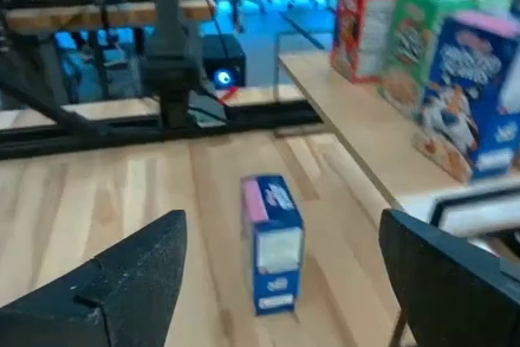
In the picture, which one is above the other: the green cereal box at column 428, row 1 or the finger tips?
The green cereal box at column 428, row 1 appears above the finger tips in the picture.
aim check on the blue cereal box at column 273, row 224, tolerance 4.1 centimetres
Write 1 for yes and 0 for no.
0
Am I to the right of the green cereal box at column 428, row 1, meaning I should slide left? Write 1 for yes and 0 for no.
0
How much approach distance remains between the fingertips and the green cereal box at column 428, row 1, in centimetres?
The green cereal box at column 428, row 1: 29.5 centimetres.
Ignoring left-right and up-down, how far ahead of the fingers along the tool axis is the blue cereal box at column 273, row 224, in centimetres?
Something like 18.2 centimetres.
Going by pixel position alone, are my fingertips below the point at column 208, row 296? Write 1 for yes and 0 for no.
0.
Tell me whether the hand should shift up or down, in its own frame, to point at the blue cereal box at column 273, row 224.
It's down.
